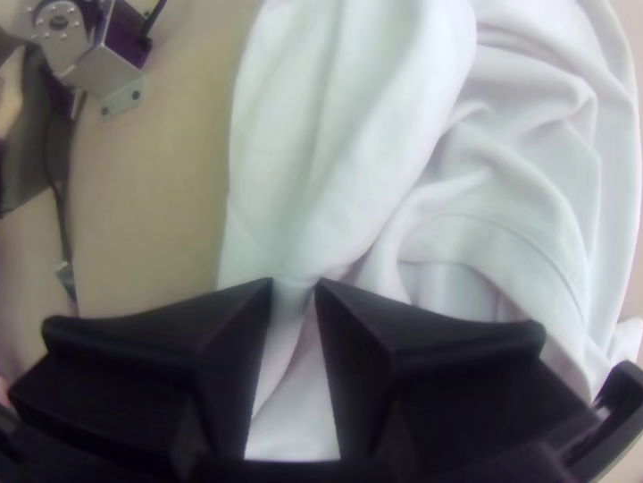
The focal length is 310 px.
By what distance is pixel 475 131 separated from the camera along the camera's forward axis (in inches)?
4.45

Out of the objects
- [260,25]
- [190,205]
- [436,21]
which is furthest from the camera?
[190,205]

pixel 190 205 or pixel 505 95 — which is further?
pixel 190 205

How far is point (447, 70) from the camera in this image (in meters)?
0.098

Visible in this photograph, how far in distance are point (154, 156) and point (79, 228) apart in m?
0.106

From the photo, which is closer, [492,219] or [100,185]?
[492,219]

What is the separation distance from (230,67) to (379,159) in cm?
14.2

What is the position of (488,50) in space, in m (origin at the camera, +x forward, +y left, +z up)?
(0.105, -0.079, 0.083)

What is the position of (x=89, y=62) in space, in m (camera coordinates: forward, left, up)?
(0.150, 0.172, 0.129)

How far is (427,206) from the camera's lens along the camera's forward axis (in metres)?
0.117

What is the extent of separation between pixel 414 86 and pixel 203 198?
0.460ft

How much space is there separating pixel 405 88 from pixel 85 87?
0.820 feet

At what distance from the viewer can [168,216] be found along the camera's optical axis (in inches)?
7.35

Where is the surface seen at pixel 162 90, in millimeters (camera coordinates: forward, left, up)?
(190, 121, 112)

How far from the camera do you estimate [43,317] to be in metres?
0.226

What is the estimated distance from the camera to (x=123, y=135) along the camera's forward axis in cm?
19.7

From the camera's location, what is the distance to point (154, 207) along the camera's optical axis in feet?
0.620

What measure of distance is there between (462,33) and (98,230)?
275mm

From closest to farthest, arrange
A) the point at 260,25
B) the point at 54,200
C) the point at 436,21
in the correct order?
the point at 436,21
the point at 260,25
the point at 54,200

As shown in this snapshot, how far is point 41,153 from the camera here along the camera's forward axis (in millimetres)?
211

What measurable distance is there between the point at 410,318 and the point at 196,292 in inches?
6.12

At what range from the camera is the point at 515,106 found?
11.1 centimetres

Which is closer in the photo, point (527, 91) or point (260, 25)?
point (527, 91)
